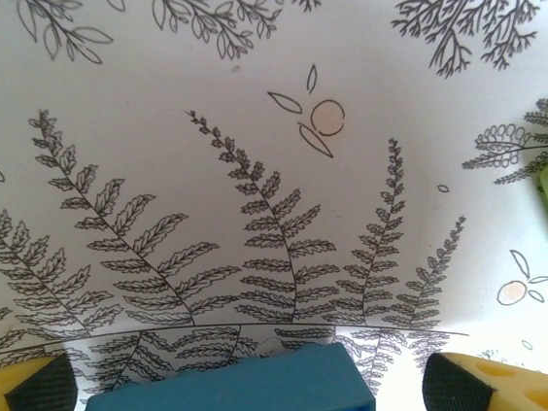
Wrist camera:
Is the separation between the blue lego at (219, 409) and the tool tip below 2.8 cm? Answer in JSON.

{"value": true}

